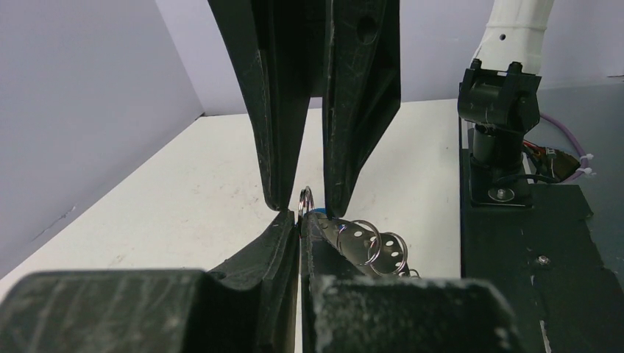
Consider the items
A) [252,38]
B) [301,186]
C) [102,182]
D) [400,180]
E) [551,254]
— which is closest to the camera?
[252,38]

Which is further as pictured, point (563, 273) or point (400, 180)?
point (400, 180)

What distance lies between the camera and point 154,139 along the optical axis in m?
0.858

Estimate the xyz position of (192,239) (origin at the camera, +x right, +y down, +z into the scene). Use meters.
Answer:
(-0.186, 0.093, 0.501)

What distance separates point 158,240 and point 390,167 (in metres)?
0.401

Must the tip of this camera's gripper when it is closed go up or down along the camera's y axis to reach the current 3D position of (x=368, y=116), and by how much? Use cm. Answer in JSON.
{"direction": "up", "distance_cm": 4.8}

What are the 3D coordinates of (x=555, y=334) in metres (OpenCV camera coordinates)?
(0.217, 0.137, 0.279)

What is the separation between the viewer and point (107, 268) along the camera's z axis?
0.491m

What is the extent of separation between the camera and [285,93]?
144mm

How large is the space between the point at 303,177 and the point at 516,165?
1.067 feet

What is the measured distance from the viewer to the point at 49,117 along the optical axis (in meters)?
0.624

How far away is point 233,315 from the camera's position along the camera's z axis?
0.047 metres

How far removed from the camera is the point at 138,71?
802 millimetres

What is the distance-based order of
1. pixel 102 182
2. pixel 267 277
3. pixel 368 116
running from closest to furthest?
pixel 267 277 < pixel 368 116 < pixel 102 182

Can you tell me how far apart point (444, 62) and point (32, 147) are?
85.4 cm

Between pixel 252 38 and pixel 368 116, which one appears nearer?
pixel 252 38

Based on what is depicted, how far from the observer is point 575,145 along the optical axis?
0.468m

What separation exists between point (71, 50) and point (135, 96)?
0.549 ft

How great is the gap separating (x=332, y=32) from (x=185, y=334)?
118mm

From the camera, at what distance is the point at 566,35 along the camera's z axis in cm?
59.5

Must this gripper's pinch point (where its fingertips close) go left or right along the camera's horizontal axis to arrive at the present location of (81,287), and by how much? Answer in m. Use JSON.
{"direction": "left", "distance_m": 0.018}

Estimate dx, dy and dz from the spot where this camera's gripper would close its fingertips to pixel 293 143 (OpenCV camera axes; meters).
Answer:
(-0.003, -0.035, 0.008)

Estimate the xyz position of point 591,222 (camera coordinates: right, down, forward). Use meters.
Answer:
(0.324, 0.048, 0.361)

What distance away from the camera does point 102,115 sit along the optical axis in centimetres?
72.4

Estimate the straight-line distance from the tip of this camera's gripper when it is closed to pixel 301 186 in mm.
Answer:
397

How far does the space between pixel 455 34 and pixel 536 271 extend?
0.519 meters

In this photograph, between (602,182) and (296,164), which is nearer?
(296,164)
